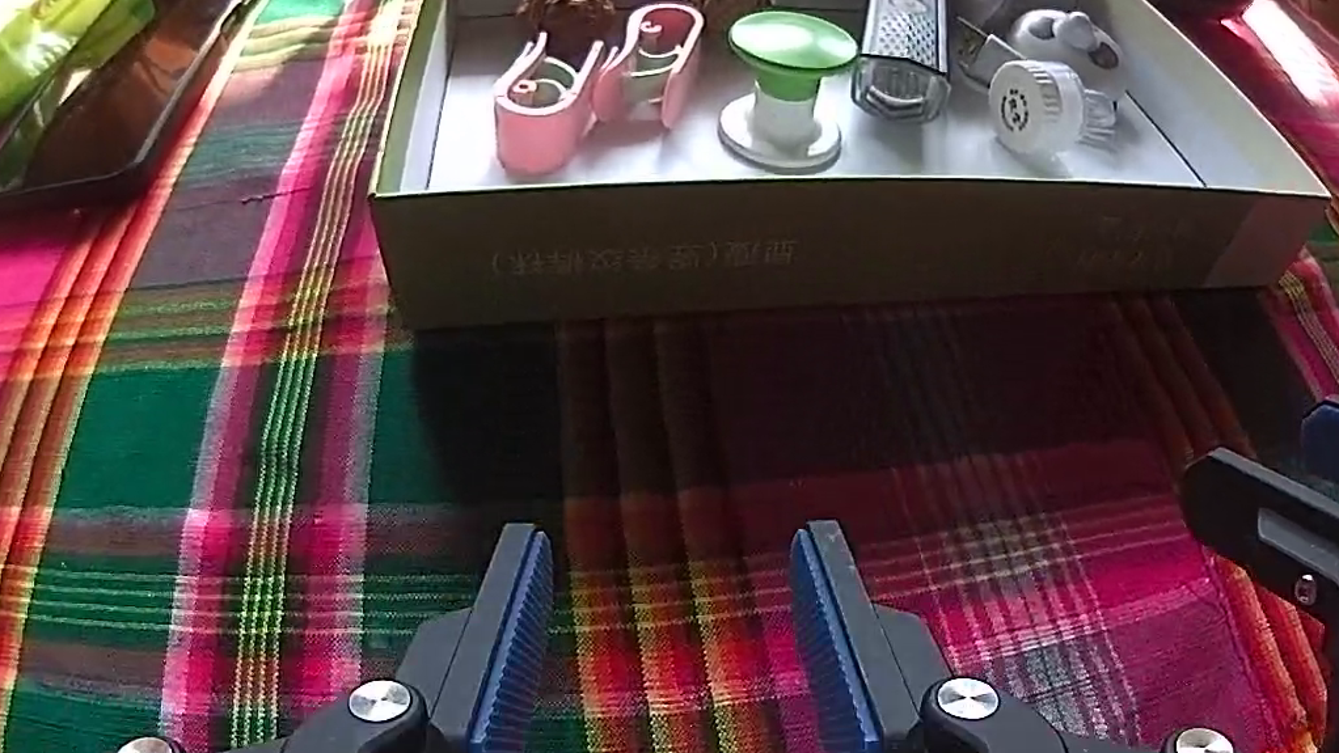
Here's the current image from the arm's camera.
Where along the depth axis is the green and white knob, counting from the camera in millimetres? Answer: It's 203 mm away.
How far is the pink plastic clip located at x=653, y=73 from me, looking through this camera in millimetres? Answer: The camera is 208 mm from the pink plastic clip located at x=653, y=73.
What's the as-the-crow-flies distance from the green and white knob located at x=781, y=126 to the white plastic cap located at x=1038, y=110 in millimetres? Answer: 74 mm or so.
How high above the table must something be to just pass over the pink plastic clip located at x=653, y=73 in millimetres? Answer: Its top is 20 mm up.
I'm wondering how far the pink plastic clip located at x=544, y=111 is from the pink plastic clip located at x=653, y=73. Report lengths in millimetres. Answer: Somewhere around 37 mm.
